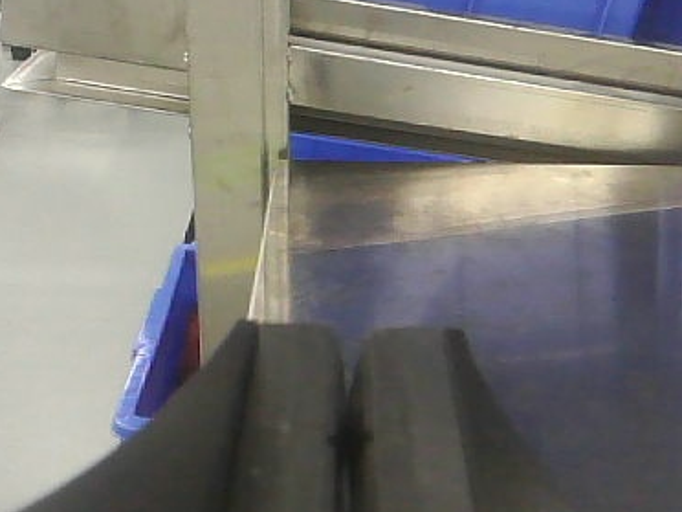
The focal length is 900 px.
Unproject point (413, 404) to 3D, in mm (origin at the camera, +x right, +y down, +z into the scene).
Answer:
(8, 16, 97)

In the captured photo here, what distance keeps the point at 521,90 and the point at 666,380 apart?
27.9 centimetres

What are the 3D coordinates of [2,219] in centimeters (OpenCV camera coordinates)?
(-78.1, -8.5, 207.8)

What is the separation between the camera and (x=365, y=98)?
60.3cm

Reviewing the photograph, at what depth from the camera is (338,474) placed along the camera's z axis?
0.298 ft

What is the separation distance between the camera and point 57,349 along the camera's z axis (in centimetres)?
163.4

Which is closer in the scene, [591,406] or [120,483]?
[120,483]

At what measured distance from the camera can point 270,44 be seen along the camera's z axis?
579 millimetres

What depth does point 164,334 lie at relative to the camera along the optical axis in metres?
1.078

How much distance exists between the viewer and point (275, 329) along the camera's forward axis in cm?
11.7

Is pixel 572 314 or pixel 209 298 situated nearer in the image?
pixel 572 314

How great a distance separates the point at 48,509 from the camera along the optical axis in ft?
0.251

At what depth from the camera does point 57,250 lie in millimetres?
1943

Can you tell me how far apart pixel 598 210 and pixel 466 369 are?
45.5cm

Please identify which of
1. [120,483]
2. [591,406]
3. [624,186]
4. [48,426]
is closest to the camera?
[120,483]

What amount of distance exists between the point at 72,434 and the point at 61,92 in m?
0.917

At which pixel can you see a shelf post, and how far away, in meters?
[231, 48], 0.577 meters

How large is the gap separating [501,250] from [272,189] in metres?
0.151
